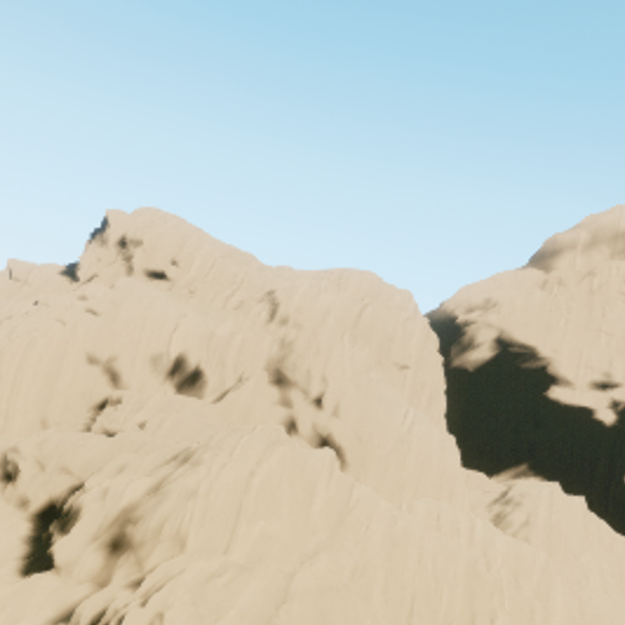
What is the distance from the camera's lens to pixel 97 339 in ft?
138

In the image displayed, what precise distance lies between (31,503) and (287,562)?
461 inches

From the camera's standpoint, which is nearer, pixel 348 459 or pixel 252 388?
pixel 348 459

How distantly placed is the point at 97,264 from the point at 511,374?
111 ft

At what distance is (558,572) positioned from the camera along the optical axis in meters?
41.7

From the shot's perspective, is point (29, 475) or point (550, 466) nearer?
point (29, 475)

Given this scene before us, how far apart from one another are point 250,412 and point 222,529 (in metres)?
20.9

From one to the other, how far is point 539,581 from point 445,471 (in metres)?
10.1

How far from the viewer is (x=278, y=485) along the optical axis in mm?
27325

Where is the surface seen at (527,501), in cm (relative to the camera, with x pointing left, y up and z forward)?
(-1352, -1207, 4760)

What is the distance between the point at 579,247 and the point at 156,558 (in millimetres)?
58541

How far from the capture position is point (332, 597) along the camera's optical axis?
24119 mm

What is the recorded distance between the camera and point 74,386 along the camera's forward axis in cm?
4151

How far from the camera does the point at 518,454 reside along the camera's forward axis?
60.8 meters

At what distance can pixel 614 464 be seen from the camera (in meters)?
57.3

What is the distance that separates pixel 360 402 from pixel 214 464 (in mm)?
20684

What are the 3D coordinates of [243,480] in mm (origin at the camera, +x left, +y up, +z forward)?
(2319, -5632, 24718)

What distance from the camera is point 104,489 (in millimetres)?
26966

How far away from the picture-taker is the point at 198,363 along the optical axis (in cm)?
4454

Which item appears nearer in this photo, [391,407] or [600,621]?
[600,621]

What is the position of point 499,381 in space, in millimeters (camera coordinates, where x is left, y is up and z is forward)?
(-15304, -5880, 62221)

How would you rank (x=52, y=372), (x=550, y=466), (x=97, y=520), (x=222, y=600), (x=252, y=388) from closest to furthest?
(x=222, y=600), (x=97, y=520), (x=52, y=372), (x=252, y=388), (x=550, y=466)

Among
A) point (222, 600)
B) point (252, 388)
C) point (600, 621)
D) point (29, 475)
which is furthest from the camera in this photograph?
point (252, 388)
